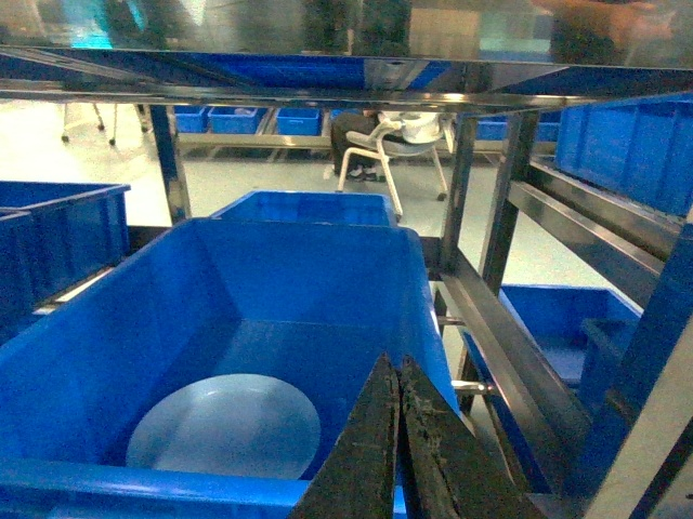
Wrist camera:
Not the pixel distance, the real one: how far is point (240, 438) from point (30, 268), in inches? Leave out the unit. 21.6
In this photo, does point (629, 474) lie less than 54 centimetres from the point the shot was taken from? yes
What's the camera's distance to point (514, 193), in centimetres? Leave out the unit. 94.2
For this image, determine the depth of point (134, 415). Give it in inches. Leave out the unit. 18.8
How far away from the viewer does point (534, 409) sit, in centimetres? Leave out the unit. 55.0
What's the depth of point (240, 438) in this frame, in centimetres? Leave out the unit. 46.1
